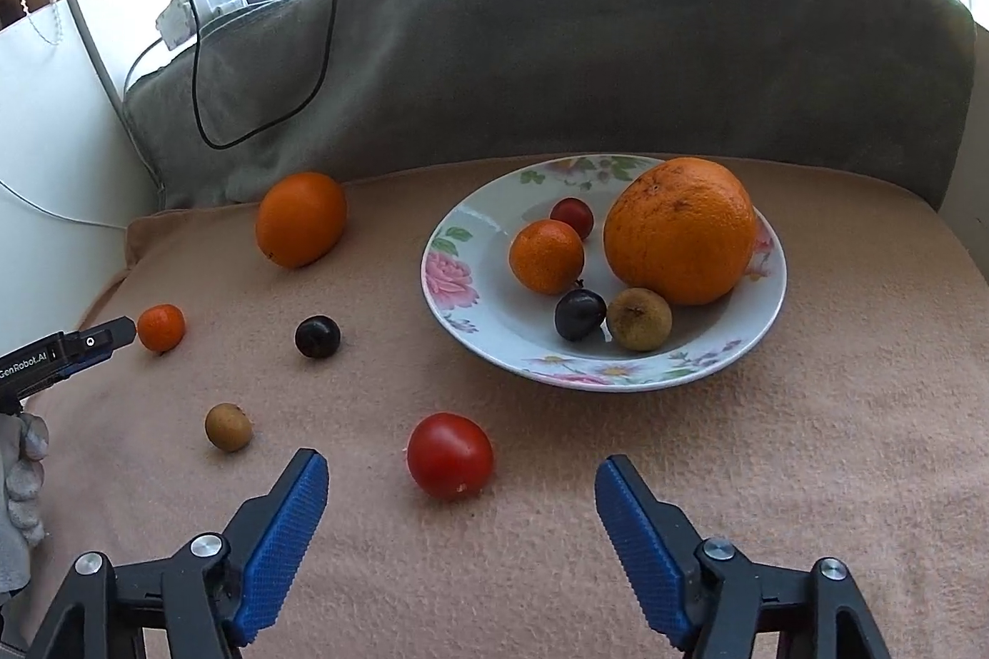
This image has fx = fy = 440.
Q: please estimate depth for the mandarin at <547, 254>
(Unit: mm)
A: 197
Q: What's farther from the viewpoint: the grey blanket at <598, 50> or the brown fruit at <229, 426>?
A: grey blanket
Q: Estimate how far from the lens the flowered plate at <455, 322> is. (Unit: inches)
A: 7.2
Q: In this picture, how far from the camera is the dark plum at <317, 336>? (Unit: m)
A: 0.227
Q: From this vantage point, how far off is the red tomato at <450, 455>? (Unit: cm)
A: 14.8
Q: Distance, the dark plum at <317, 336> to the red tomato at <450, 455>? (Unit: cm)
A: 11.5
